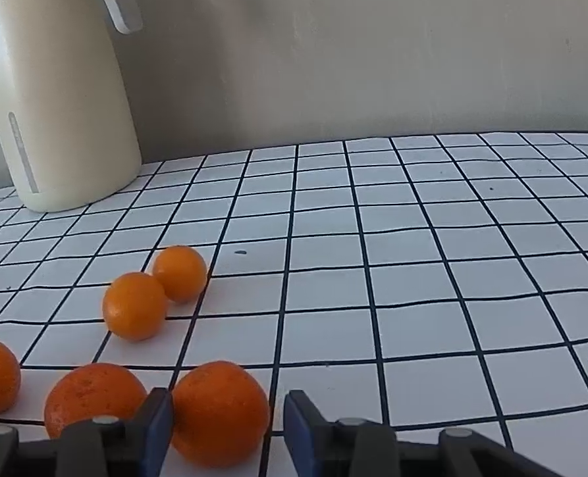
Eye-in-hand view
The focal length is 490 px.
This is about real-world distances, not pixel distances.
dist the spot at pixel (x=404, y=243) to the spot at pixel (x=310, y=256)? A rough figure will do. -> around 60 millimetres
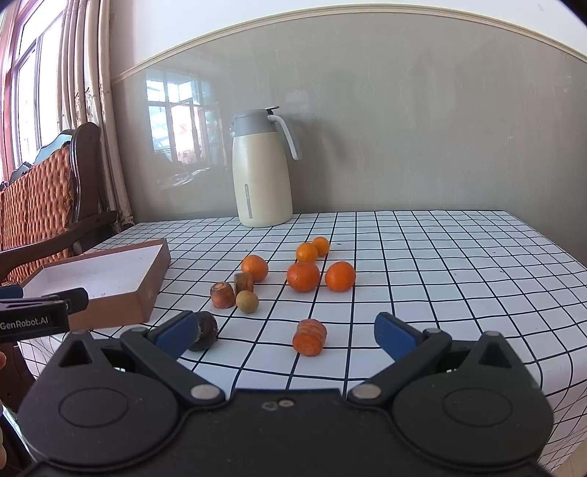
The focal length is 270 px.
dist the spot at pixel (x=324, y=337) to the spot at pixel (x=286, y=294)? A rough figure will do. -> around 119 millimetres
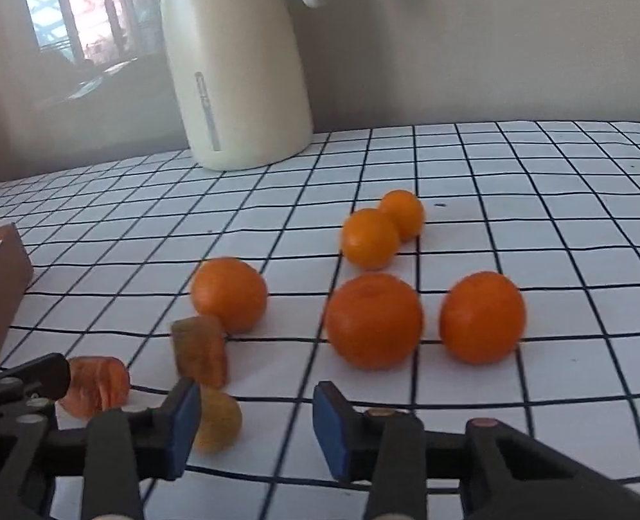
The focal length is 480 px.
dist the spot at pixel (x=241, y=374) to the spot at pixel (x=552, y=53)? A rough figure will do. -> around 500 millimetres
